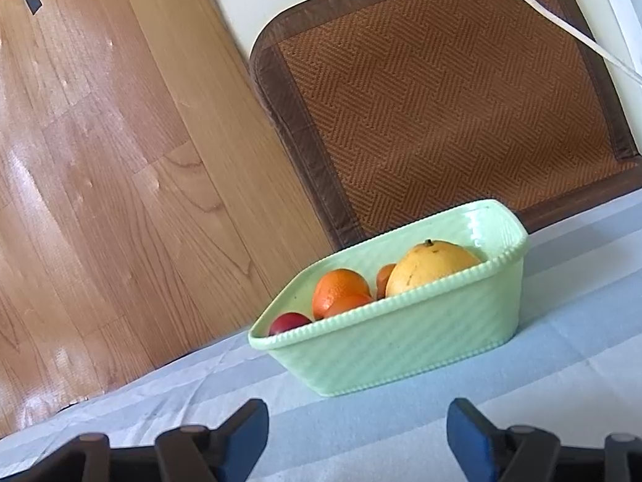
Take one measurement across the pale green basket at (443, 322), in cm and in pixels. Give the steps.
True span ≈ 14.3 cm
Opposite edges: (269, 352), (522, 260)
Span in pixels = √((522 − 269)² + (352 − 260)²) = 269 px
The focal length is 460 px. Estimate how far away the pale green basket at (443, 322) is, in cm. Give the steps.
Depth = focal length × true span ÷ span in pixels = 460 × 14.3 ÷ 269 = 24.5 cm
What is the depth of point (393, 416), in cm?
22.6
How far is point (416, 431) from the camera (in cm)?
20.7
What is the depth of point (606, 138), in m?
0.47
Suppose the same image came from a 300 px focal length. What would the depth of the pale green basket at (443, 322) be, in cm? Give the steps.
Depth = focal length × true span ÷ span in pixels = 300 × 14.3 ÷ 269 = 15.9 cm
